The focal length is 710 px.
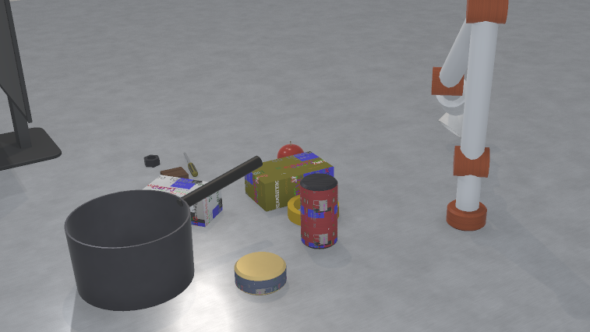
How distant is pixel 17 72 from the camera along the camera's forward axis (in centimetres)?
142.4

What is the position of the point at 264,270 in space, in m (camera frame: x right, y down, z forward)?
(-0.049, 0.168, 1.135)

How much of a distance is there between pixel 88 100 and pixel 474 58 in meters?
1.257

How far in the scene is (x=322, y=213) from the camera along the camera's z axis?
48.31 inches

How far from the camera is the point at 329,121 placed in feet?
6.060

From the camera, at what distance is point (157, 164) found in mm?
1611

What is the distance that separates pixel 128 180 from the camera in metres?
1.545

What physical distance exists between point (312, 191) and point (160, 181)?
0.350 metres

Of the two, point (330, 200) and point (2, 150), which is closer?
point (330, 200)

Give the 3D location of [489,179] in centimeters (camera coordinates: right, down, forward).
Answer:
(41.3, 2.9, 150.7)

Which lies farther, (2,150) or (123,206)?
(2,150)

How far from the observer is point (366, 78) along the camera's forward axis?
86.13 inches

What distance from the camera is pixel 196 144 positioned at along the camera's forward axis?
1.726 m

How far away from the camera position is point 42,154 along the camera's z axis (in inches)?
65.50

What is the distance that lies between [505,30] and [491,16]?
5.563ft

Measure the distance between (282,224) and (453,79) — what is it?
0.426 m

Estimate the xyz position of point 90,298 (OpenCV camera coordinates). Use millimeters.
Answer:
(-322, 208, 1112)

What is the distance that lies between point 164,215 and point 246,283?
0.215 meters

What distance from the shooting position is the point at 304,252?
4.103ft

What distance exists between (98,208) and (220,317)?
0.305 m
